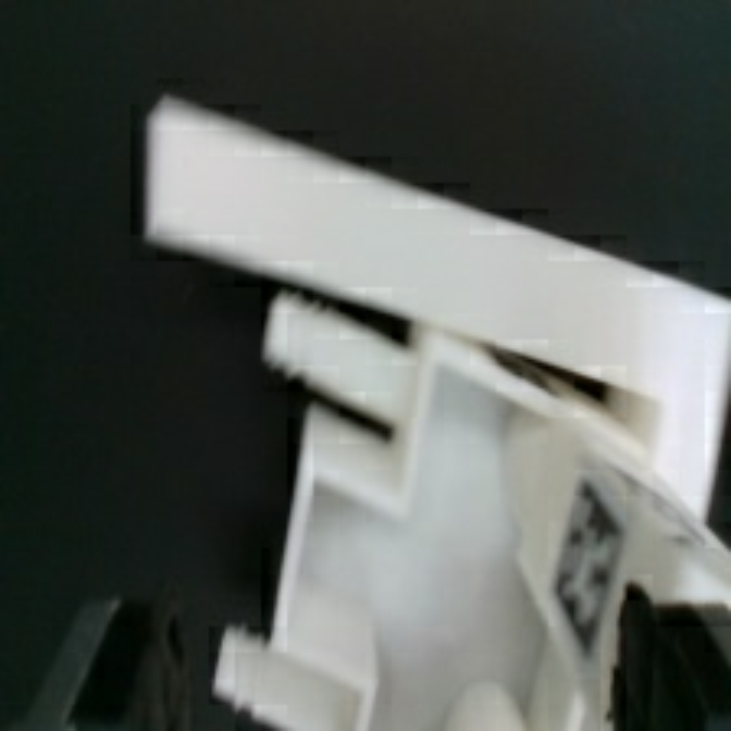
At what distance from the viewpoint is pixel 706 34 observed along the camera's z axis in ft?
0.573

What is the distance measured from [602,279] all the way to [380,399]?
0.070 m

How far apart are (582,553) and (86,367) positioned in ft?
0.529

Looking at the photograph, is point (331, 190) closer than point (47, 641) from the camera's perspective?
Yes

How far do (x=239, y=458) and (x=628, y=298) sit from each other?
132 millimetres

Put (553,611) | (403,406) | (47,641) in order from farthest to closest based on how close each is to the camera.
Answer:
(47,641), (403,406), (553,611)

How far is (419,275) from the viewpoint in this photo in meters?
0.152

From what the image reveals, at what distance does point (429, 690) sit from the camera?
0.199 metres

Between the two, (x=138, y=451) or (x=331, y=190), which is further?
(x=138, y=451)

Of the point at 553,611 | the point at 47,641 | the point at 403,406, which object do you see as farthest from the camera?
the point at 47,641

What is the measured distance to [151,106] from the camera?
16.9cm

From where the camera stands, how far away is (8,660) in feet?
0.626

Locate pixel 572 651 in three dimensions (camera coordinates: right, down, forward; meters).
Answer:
(0.050, 0.041, 0.129)

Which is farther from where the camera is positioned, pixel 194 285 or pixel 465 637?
pixel 465 637

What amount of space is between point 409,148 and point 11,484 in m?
0.155

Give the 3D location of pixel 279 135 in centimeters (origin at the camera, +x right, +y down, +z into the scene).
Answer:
(-3.1, -4.2, 17.3)

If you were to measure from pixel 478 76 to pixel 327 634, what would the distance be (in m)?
0.117

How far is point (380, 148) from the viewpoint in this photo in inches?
6.87

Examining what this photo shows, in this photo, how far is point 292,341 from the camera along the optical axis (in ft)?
0.535

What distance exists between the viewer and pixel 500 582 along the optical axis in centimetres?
19.5

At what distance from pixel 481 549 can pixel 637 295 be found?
7.4 centimetres

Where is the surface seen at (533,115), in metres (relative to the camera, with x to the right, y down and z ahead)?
(0.055, -0.047, 0.176)

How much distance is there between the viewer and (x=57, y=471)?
0.183 metres
